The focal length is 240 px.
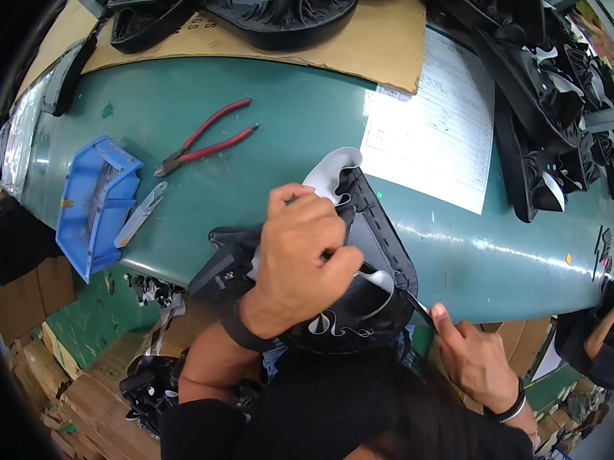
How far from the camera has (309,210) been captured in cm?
17.8

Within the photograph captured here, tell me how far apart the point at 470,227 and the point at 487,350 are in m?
0.189

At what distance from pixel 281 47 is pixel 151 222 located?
0.968 ft

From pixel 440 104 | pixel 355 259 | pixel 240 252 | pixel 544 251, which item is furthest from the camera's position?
pixel 544 251

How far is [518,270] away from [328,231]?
0.394 metres

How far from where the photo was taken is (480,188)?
28.3 cm

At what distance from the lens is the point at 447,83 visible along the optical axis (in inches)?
10.41

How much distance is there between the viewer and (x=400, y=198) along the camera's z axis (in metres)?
0.284

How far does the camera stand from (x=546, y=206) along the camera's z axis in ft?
0.687

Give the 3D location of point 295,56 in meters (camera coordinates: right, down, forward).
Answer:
(-0.023, -0.222, 0.246)

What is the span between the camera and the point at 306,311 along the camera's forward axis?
0.172 m

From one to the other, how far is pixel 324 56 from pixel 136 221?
1.078 feet

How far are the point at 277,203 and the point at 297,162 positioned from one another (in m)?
0.094

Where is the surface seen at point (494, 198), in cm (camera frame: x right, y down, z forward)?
(29.1, -4.9, 28.3)

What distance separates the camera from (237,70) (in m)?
0.262

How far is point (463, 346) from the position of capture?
0.172 m

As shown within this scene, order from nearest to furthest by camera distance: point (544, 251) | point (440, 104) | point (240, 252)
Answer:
point (240, 252), point (440, 104), point (544, 251)

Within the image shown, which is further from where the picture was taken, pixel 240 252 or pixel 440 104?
pixel 440 104

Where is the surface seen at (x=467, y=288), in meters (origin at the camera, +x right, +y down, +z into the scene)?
(0.246, 0.094, 0.299)

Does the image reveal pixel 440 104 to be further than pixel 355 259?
Yes

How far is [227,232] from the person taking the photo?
251 mm

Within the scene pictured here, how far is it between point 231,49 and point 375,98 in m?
0.214

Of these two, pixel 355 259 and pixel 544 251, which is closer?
pixel 355 259
